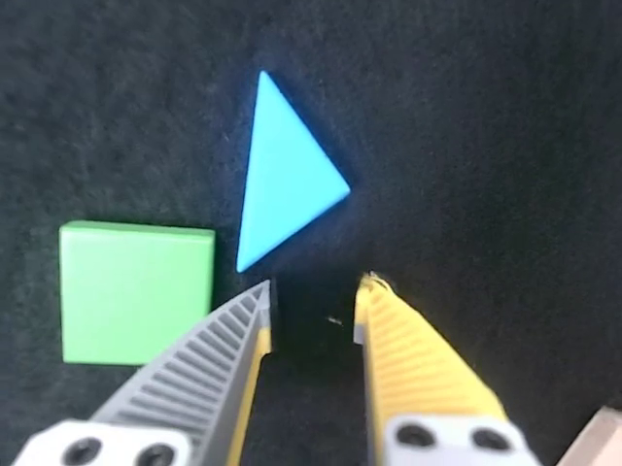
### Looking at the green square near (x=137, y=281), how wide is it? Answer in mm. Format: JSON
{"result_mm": 35}

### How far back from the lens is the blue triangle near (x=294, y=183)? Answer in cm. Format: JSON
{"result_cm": 10.4}

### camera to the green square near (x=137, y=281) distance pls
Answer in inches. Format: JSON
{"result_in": 4.2}

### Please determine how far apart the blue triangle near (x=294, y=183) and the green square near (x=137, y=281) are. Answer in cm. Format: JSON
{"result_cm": 4.5}

